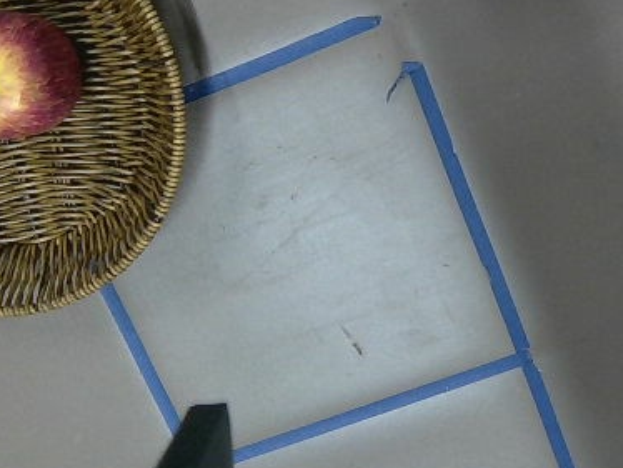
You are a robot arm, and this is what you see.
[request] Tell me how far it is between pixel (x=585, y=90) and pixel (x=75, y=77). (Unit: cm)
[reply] About 29.4 cm apart.
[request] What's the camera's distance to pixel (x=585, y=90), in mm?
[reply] Maybe 439 mm.
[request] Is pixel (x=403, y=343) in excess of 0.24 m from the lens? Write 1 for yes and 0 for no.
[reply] 1
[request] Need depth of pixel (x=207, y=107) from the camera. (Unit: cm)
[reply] I'd estimate 47.2 cm.
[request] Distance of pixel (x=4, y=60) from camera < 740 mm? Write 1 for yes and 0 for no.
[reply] 1
